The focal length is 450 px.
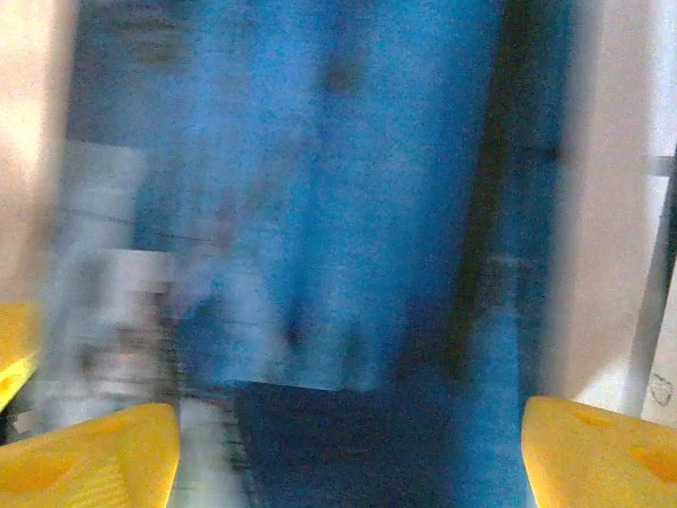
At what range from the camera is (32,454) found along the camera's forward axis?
0.070m

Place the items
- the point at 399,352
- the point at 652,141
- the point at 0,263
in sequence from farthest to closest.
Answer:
the point at 0,263 → the point at 399,352 → the point at 652,141

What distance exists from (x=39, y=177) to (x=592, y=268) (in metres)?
0.558

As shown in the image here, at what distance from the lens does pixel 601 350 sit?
3.73 inches

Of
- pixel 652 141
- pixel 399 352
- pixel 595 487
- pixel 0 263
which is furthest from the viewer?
pixel 0 263

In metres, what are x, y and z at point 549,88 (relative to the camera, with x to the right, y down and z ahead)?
(0.049, -0.038, 0.105)

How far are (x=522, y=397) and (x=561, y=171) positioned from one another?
53 millimetres

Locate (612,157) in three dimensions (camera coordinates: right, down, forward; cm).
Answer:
(5.8, -2.1, 9.6)

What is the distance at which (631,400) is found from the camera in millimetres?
90

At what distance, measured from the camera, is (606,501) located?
0.211 ft

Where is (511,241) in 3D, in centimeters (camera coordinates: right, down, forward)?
(4.1, -0.3, 10.8)

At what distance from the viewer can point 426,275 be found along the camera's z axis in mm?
111

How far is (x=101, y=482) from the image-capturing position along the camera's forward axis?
0.066 meters

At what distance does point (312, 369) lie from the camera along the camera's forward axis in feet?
0.380

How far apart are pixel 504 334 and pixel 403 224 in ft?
0.116

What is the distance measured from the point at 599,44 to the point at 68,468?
0.130m

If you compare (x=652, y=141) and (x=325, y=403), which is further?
(x=325, y=403)

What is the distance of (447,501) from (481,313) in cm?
4.5

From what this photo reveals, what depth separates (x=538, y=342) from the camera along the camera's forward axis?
103mm

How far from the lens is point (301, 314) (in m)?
0.117

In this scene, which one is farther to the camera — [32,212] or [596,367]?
[32,212]

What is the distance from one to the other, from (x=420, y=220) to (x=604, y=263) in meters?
0.041

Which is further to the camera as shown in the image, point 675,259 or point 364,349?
point 364,349
